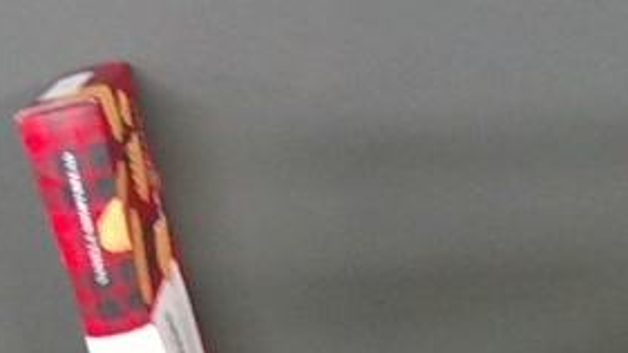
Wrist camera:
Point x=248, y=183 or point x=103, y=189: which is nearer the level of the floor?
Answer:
point x=248, y=183
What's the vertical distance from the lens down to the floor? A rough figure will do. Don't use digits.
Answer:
five hundred four millimetres
